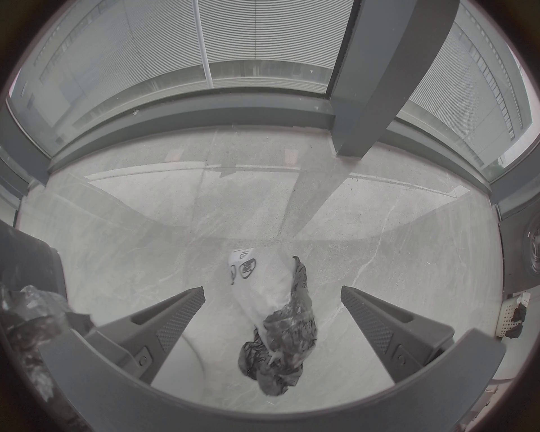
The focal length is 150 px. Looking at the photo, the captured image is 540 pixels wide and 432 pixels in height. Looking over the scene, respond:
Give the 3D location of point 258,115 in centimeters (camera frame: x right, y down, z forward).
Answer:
(-2.4, -21.5, 27.3)

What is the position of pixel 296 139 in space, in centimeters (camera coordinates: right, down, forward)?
(5.6, -16.4, 28.4)

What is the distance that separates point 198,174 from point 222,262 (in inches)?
6.43

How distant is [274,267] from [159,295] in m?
0.197

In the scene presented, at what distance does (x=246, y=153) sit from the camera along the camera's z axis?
0.875ft

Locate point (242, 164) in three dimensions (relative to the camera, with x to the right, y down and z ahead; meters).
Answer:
(-0.049, -0.095, 0.258)

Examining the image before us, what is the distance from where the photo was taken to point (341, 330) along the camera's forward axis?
0.177m

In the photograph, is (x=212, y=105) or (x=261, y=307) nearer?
(x=261, y=307)

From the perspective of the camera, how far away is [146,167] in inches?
9.89

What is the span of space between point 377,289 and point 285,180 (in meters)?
0.248

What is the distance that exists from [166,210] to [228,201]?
114 mm

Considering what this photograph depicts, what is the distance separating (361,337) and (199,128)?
522mm

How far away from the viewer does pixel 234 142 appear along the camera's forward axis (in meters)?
0.275

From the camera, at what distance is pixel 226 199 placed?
235mm

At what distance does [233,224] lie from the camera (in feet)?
0.731

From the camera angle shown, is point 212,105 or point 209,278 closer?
point 209,278

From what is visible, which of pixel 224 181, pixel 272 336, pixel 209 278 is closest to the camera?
pixel 272 336

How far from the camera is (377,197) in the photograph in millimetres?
252

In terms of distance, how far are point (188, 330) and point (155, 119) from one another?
0.434m

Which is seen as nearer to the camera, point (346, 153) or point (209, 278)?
point (209, 278)

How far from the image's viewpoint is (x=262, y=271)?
0.140 meters

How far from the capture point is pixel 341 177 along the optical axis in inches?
10.24

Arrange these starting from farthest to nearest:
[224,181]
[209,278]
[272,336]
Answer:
1. [224,181]
2. [209,278]
3. [272,336]
